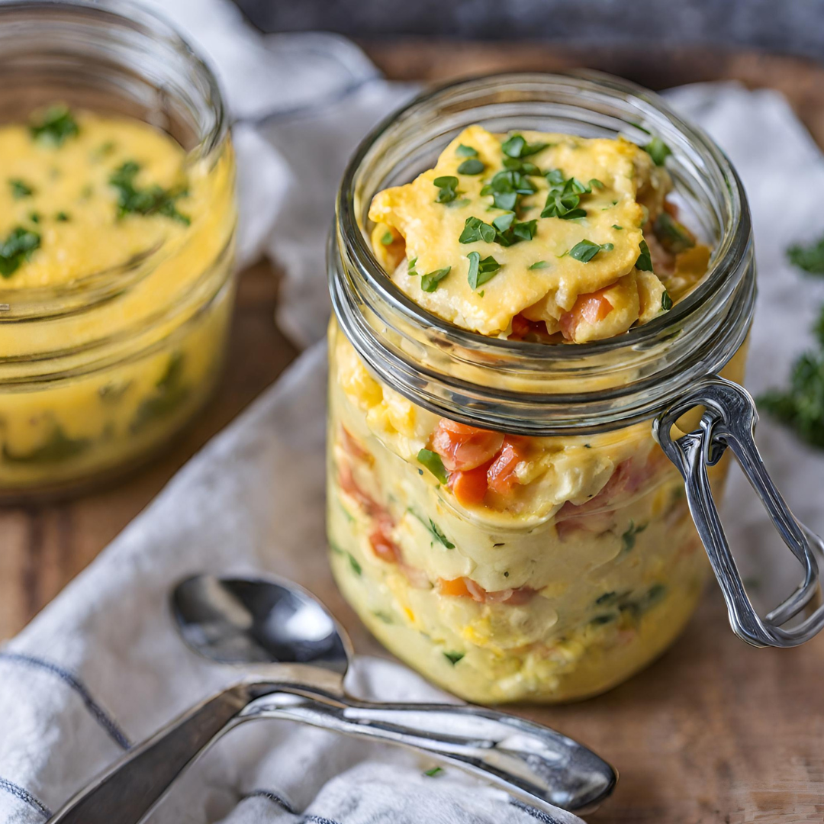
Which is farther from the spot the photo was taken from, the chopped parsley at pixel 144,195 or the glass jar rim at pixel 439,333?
The chopped parsley.
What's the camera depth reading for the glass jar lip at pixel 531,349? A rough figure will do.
About 30 cm.
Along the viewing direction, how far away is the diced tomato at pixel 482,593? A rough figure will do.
About 34 cm.
